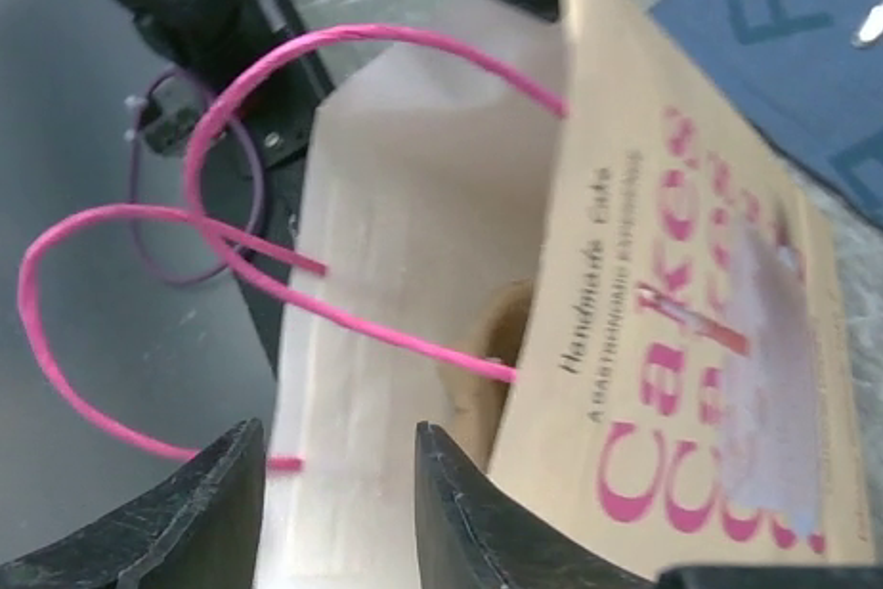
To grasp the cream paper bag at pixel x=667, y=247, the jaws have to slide right.
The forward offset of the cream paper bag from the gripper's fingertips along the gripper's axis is 3.6 inches.
